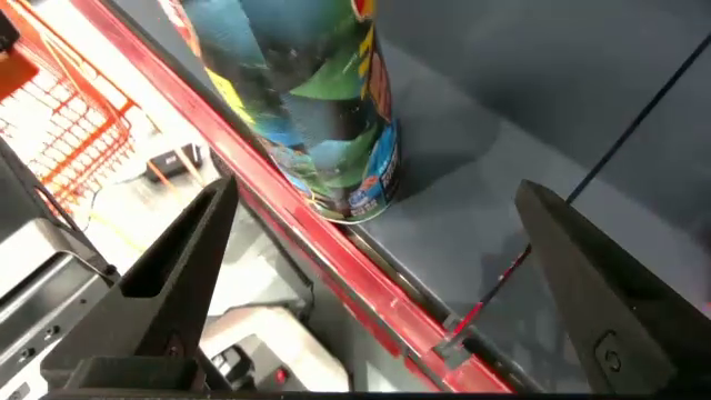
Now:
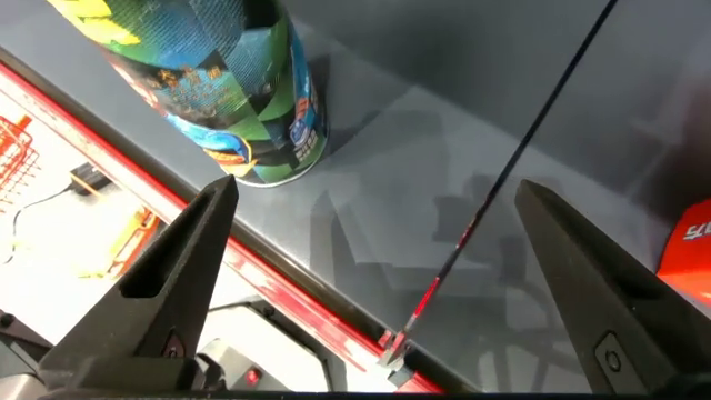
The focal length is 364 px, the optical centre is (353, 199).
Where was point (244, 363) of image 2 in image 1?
[274, 361]
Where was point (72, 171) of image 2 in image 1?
[151, 160]
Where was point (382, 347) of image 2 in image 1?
[446, 329]
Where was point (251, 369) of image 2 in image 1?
[280, 368]
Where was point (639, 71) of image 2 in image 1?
out of view
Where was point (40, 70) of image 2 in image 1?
[189, 67]
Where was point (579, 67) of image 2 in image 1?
[651, 113]
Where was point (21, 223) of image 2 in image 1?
[99, 199]
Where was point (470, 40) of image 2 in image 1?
[551, 80]
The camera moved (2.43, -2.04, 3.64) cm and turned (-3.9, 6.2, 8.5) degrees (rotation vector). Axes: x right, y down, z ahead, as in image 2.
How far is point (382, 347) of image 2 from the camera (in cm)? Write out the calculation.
Match in image 1: (446, 329)
Lens distortion: small
Without the rotation = (446, 329) rotated by (3.9, -6.2, -8.5) degrees = (419, 288)
Disparity in y = 288 - 347 = -59 px
Pixels from centre = 288 - 199 = 89 px
Depth = (focal length × move down - pixels from centre × move ahead) / disparity = (364 × (-2.04) - 89 × 3.64) / (-59) = (-742.56 - 323.96) / (-59) = -1066.52 / (-59) = 18.1 cm
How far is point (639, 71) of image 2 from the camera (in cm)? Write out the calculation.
Match in image 1: out of view, so can't triangulate
Estimated depth ≈ 20.2 cm
